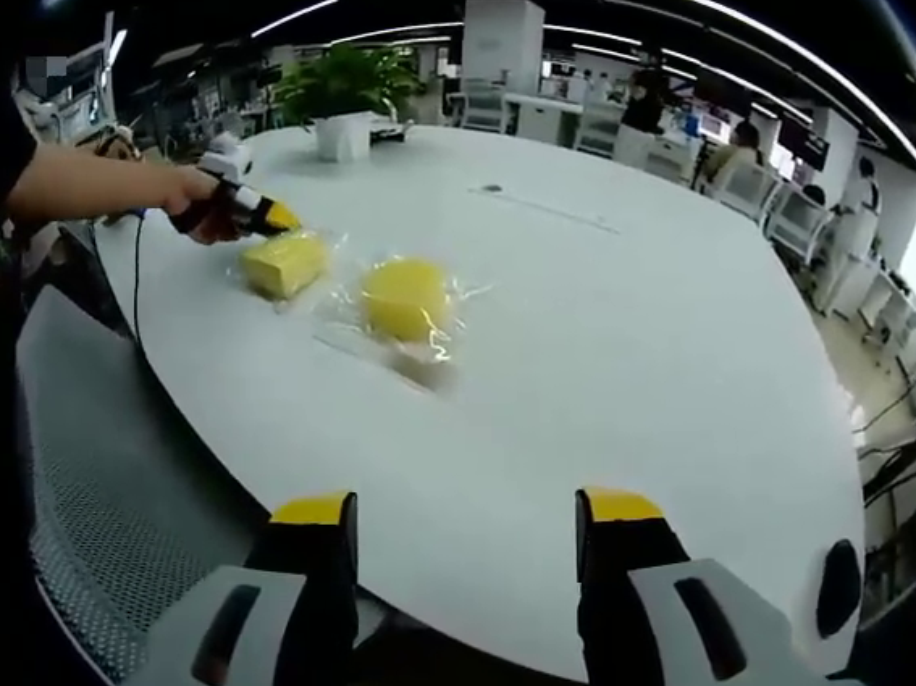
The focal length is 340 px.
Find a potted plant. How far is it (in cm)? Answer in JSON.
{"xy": [335, 91], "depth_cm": 58.8}
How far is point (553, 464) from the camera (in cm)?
22.6
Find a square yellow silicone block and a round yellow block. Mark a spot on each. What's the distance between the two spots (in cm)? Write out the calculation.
Square yellow silicone block: pixel (280, 265), depth ≈ 31.8 cm
Round yellow block: pixel (403, 292), depth ≈ 29.2 cm
Difference in the image plane ≈ 14.7 cm
Depth difference = 31.8 − 29.2 = 2.6 cm
Straight-line distance = √(difference in the image plane² + depth difference²) = √(14.7² + 2.6²) = 14.9 cm
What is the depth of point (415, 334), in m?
0.297
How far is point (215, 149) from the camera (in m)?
0.306
